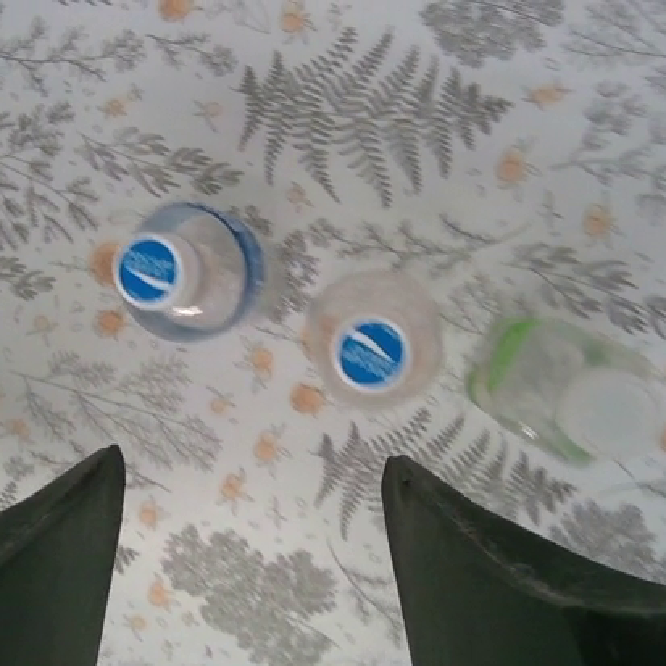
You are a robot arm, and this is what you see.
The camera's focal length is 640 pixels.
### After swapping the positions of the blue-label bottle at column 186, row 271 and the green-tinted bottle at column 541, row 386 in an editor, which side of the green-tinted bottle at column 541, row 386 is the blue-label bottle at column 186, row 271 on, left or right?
Right

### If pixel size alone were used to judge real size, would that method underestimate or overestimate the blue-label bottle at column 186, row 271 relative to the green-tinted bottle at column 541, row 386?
Overestimate

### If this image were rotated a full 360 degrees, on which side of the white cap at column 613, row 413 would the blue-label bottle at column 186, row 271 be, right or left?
Left

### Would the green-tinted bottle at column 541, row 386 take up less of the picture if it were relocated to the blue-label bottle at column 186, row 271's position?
No

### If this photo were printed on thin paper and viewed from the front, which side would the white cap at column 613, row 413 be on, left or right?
Right

